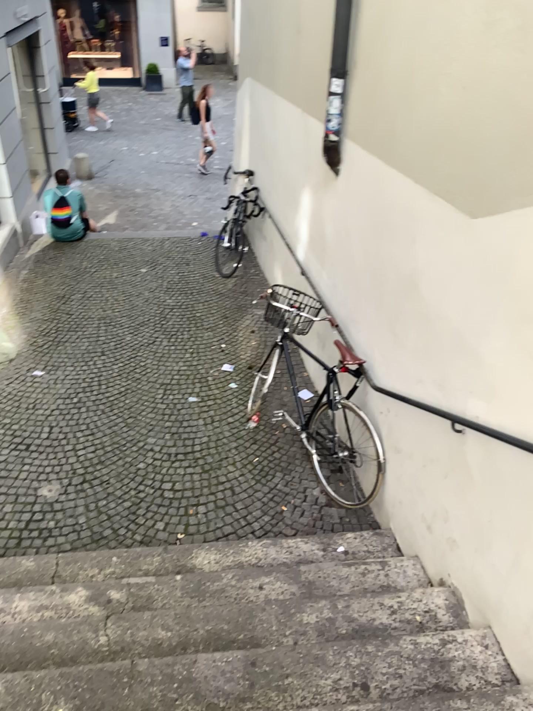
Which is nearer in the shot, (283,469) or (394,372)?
(394,372)

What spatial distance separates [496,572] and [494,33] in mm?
2047

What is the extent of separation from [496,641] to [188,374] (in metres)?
3.22

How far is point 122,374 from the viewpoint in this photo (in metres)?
4.95

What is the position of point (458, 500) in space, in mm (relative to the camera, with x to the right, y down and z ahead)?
(860, 679, 2625)

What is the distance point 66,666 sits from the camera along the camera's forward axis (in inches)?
85.4

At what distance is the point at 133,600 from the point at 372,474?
1.60 meters

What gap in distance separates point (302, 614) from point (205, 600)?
456mm

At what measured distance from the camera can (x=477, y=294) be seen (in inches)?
94.3

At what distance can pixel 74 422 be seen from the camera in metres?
4.37

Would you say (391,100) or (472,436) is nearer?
(472,436)

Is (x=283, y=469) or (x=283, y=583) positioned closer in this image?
(x=283, y=583)

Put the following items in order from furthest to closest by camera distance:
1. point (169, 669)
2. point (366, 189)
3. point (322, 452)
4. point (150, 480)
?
point (322, 452) > point (150, 480) > point (366, 189) > point (169, 669)

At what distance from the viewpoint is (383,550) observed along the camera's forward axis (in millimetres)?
3125

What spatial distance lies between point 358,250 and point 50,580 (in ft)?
8.62

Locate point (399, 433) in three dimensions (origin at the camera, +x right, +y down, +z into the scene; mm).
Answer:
(746, 474, 3264)

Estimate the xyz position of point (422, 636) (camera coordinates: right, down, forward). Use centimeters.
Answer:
(63, 116, 237)

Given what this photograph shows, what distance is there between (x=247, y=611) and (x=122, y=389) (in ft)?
8.50

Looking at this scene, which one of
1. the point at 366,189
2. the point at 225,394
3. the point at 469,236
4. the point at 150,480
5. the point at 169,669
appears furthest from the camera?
the point at 225,394

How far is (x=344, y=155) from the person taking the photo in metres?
4.02

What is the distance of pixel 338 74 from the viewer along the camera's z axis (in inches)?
147

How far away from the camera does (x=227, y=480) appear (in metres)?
3.91

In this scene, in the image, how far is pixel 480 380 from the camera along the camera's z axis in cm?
241
